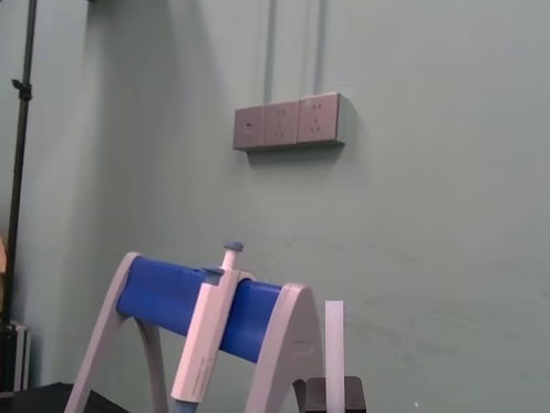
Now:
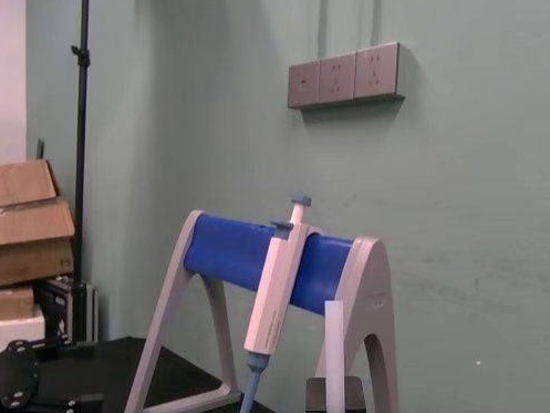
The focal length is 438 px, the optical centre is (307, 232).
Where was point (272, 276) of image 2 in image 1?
[202, 322]
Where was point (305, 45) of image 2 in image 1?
[252, 91]
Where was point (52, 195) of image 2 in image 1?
out of view
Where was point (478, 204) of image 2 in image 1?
[413, 247]
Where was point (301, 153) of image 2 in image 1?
[246, 194]
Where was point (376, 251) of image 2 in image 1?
[303, 298]
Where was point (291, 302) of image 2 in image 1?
[221, 348]
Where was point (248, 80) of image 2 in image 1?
[195, 121]
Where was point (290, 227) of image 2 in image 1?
[220, 273]
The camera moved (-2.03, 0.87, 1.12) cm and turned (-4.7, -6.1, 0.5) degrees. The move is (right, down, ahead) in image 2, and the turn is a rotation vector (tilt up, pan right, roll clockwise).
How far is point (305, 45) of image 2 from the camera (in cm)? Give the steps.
Same point in image 1: (252, 91)
Lens distortion: small
With the camera's turn undone = (252, 91) rotated by (4.7, 6.1, -0.5) degrees = (297, 52)
Parallax in x = 297 − 305 = -8 px, too small to triangulate
Estimated depth ≈ 92.9 cm
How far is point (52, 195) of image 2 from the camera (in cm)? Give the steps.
Same point in image 1: out of view, so can't triangulate
Estimated depth ≈ 169.0 cm
